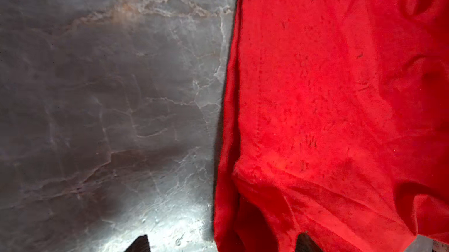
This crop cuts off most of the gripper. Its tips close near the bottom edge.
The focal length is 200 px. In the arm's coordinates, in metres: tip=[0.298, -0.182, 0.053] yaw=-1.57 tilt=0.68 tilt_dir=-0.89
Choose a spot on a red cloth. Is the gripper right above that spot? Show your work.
Red cloth: pixel (364, 152)
Going straight down, the gripper lands at: (183, 210)
Error right in the image: about 0.217 m
Error up in the image: about 0.020 m
Image right, in the arm's axes = (cos(yaw), sin(yaw)) = (cos(-1.57), sin(-1.57)) = (0.001, -1.000)
Image up, in the arm's axes = (-sin(yaw), cos(yaw)) = (1.000, 0.001)
Move = error right * image right + error up * image up = 0.217 * (0.001, -1.000) + 0.020 * (1.000, 0.001) = (0.020, -0.217) m
New position = tip + move = (0.298, -0.182) + (0.020, -0.217) = (0.318, -0.399) m
Distance to move = sqrt(0.020^2 + (-0.217)^2) = 0.218 m
Lined up (within 0.02 m)? 0.218 >= 0.02, so no
